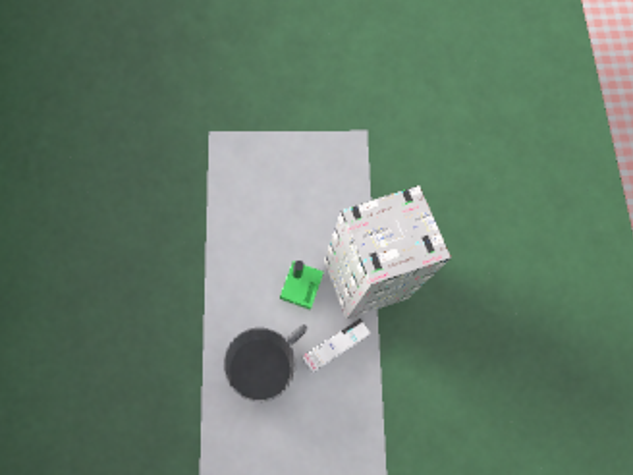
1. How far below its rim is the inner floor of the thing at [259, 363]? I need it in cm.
Around 8.5cm.
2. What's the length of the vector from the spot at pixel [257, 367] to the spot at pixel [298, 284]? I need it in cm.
Around 13.8cm.
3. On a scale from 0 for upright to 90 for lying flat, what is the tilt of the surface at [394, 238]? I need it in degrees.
Around 90 deg.
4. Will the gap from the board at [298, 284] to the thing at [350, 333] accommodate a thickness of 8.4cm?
No.
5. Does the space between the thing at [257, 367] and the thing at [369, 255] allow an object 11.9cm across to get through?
No.
